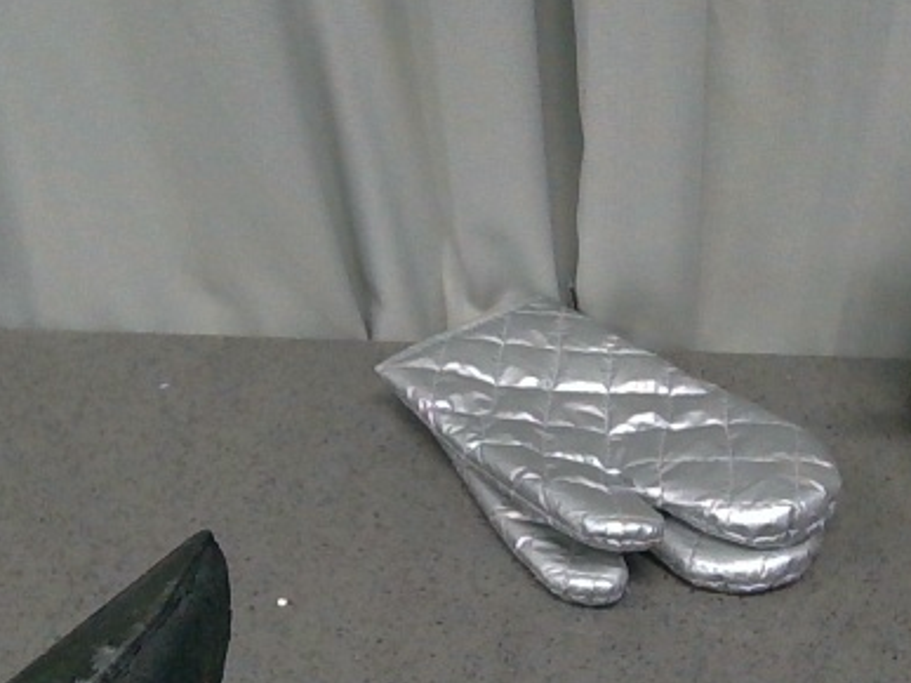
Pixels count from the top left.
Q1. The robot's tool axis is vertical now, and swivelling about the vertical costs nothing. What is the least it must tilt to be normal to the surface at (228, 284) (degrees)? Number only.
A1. 88

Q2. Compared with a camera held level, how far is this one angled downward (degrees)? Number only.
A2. 30

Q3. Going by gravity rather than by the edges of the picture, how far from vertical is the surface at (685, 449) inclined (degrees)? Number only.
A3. 77

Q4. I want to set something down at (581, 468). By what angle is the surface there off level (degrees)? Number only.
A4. 15

